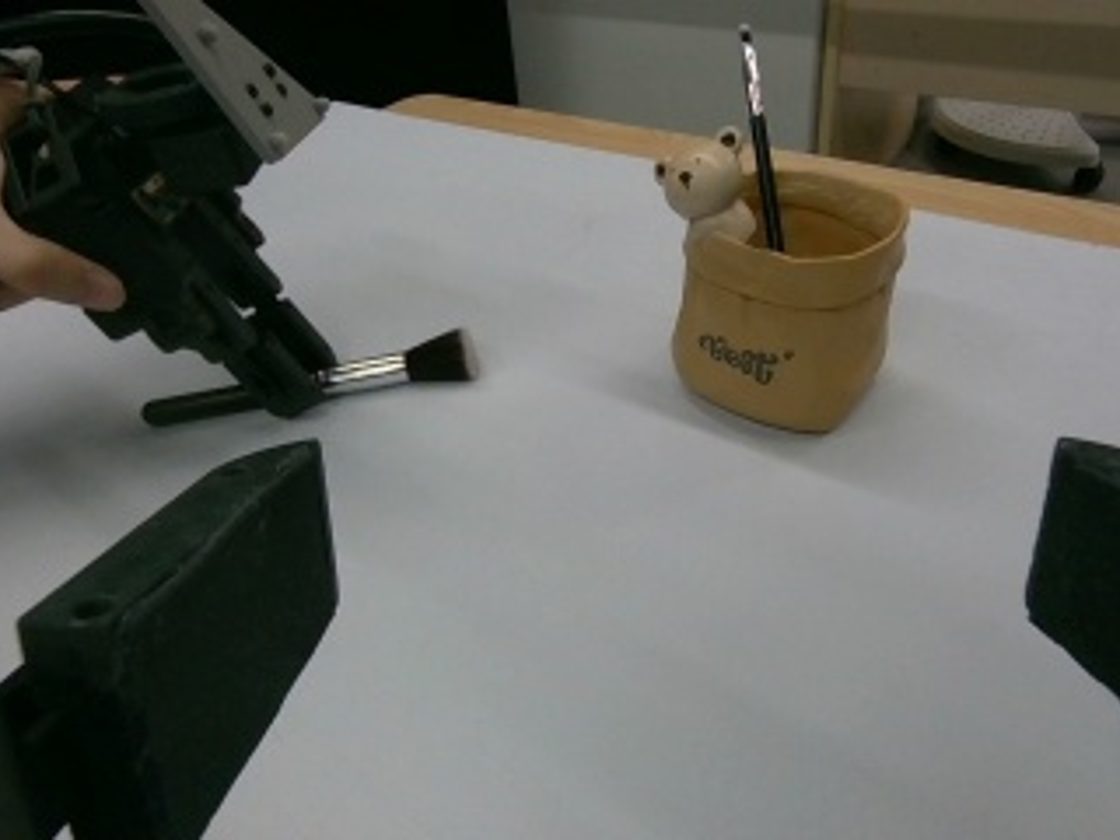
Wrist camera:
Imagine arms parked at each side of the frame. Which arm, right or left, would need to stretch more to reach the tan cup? left
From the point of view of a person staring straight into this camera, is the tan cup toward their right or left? left
